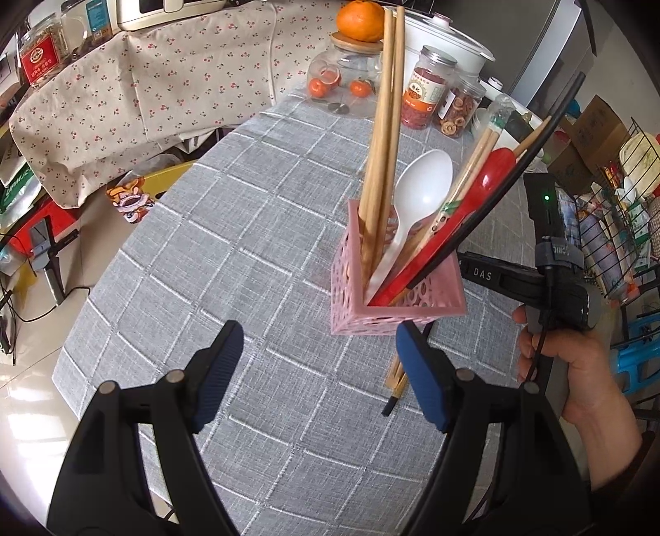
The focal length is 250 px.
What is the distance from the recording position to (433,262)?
16.0 centimetres

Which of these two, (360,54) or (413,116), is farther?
(413,116)

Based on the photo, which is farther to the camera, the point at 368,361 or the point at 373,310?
the point at 368,361

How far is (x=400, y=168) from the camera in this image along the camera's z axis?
0.318m

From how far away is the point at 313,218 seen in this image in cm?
26.5

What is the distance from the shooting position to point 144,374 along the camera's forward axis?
17.6 cm

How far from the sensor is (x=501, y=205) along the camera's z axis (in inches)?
12.88

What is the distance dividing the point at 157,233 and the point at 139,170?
28.4cm

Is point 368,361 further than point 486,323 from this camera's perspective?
No

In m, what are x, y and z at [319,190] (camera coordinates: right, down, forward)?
(0.002, -0.079, 0.281)

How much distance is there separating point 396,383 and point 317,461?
0.101 m

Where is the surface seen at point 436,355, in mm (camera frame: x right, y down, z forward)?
(45, 36, 84)

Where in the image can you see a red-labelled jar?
(39,58)

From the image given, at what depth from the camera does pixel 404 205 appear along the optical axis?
0.512 ft

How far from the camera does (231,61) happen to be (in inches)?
15.01

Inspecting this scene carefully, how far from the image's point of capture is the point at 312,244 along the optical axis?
0.829 feet

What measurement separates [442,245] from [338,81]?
0.338 m

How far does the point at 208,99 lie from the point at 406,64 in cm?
39.0
